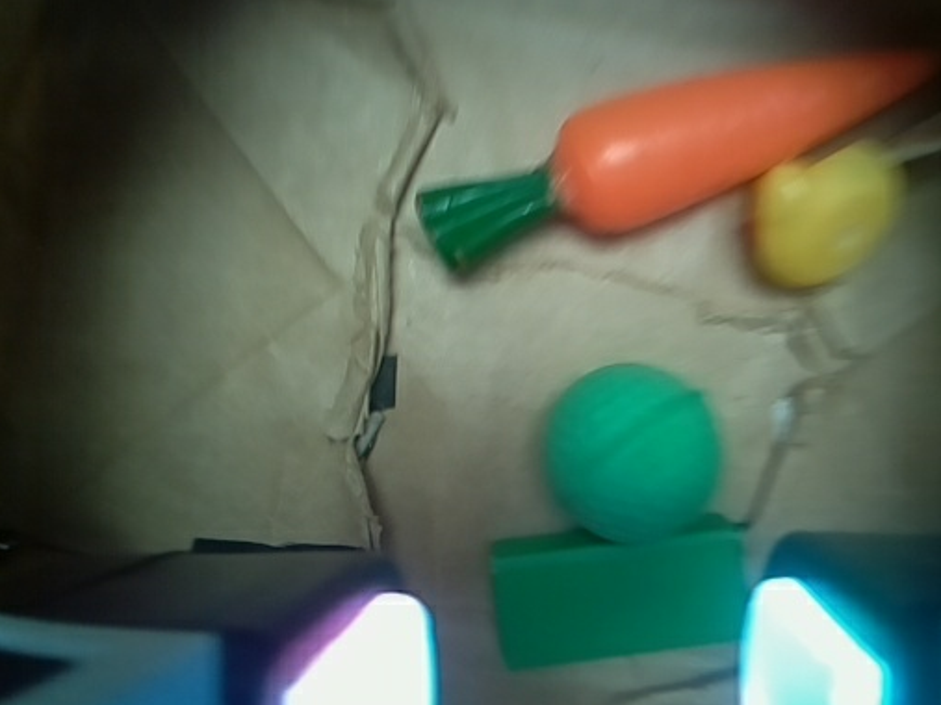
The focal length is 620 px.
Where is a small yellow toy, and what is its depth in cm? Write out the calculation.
Pixel: (828, 216)
Endpoints: (812, 162), (845, 274)
Size in pixels = sqrt((845 - 812)**2 + (274 - 162)**2) = 117 px
Actual size ~ 2.6 cm
Distance from the camera = focal length * actual size / size in pixels = 620 * 2.6 / 117 = 13.8 cm
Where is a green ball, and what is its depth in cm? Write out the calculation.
Pixel: (633, 451)
Endpoints: (542, 452), (721, 452)
Size in pixels = 721 - 542 = 179 px
Actual size ~ 3.9 cm
Distance from the camera = focal length * actual size / size in pixels = 620 * 3.9 / 179 = 13.5 cm
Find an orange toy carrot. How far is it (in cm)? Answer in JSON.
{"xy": [734, 140], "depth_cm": 13.4}
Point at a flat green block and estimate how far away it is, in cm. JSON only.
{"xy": [618, 594], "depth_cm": 14.4}
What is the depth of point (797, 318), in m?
0.153
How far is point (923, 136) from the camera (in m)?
0.135
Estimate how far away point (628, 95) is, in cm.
13.7
